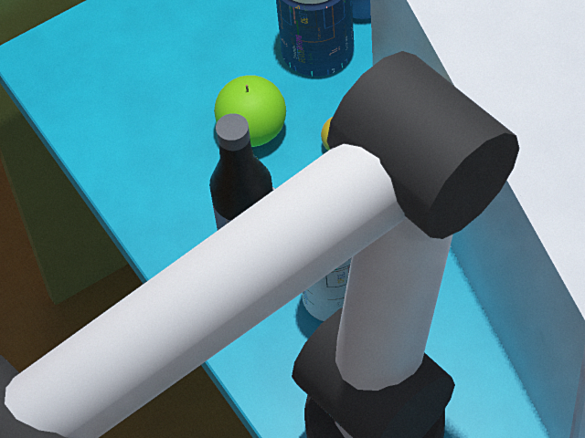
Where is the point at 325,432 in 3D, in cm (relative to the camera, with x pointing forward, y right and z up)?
(168.0, 3.1, -20.1)

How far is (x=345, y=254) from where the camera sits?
1.383 meters

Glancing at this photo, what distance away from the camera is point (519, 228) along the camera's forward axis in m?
1.552

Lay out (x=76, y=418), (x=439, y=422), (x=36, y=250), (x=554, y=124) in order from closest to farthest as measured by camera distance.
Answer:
(x=76, y=418), (x=554, y=124), (x=439, y=422), (x=36, y=250)

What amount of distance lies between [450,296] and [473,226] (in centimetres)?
11.1

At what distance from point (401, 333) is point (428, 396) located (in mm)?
105

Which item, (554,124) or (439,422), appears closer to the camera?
(554,124)

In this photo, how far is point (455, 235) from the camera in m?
1.787

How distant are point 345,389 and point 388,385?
4.1 centimetres

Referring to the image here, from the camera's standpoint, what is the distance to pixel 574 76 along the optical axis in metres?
1.592

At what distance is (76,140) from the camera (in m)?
1.921

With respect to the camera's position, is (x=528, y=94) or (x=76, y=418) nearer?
(x=76, y=418)

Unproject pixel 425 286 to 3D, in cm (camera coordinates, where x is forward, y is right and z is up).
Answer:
(147.8, 11.0, -5.6)

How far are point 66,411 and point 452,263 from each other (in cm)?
54.9

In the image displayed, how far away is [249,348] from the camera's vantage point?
69.83 inches

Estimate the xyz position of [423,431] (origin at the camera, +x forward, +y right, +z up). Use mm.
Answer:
(1651, 121, -196)

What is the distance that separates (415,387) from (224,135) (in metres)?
0.287

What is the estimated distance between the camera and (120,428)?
2.414 meters

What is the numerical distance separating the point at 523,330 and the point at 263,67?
47.1 cm

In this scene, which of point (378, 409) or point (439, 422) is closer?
point (378, 409)

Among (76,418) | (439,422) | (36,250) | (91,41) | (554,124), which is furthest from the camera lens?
(36,250)

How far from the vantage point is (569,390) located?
5.186 feet

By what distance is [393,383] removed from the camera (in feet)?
5.173
